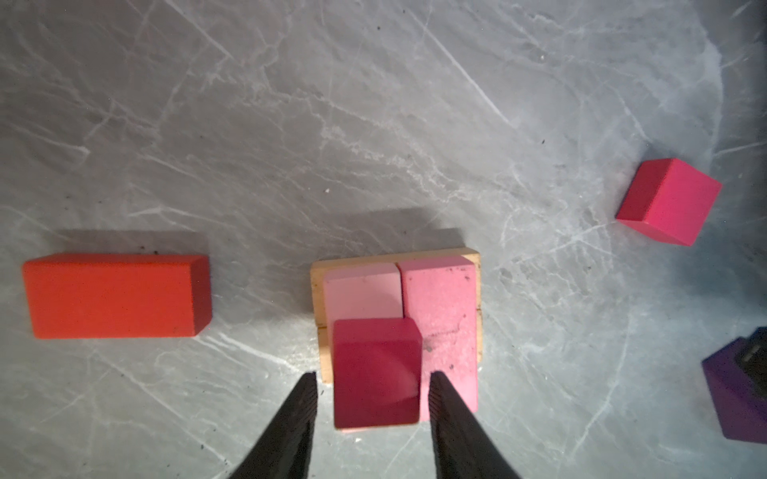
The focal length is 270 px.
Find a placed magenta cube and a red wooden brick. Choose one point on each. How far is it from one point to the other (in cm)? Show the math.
Placed magenta cube: at (376, 346), depth ≈ 8.8 cm
Red wooden brick: at (92, 295), depth ≈ 10.5 cm
Difference in the image plane ≈ 11.2 cm
Depth difference = 10.5 - 8.8 = 1.7 cm
Distance = √(difference in the image plane² + depth difference²) = √(11.2² + 1.7²) = 11.3 cm
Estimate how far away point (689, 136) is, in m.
0.138
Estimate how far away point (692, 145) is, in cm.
13.8
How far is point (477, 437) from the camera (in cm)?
6.5
